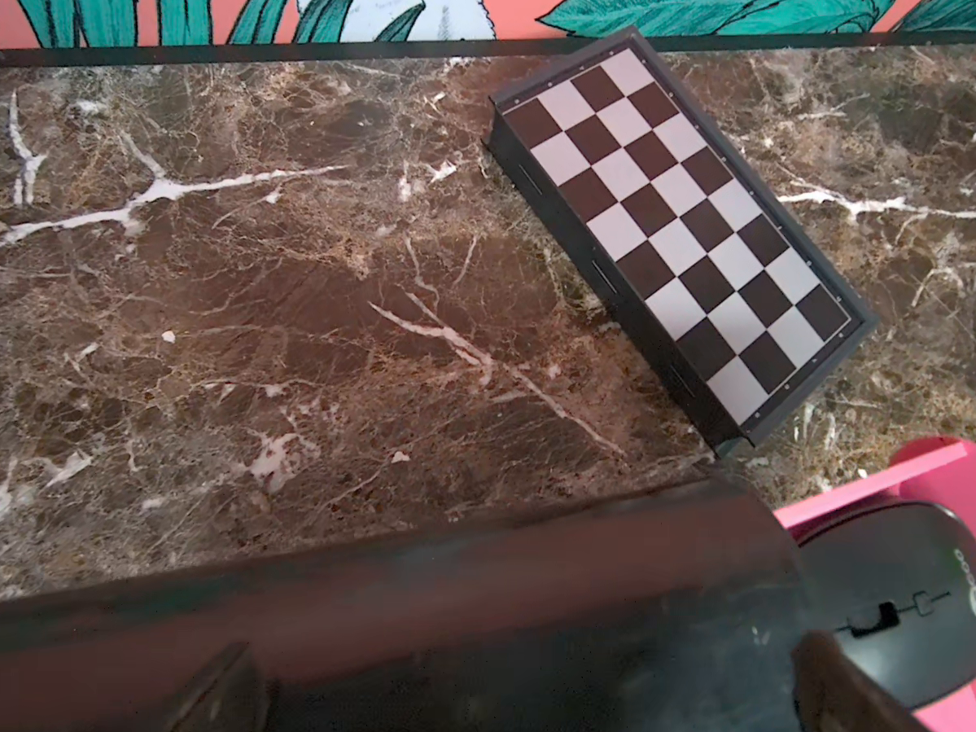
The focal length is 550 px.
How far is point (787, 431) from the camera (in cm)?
34.6
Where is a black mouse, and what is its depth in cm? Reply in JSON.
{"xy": [895, 572], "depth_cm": 17.4}
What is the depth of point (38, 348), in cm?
27.5
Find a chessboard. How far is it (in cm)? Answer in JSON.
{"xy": [607, 145], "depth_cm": 34.0}
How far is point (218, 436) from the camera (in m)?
0.28
